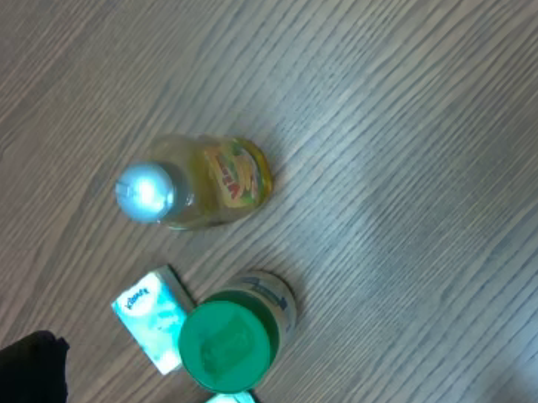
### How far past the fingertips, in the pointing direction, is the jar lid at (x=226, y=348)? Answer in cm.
17.6

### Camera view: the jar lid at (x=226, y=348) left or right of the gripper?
left

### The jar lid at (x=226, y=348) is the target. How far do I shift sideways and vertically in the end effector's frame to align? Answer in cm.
left 6.4, then down 16.6

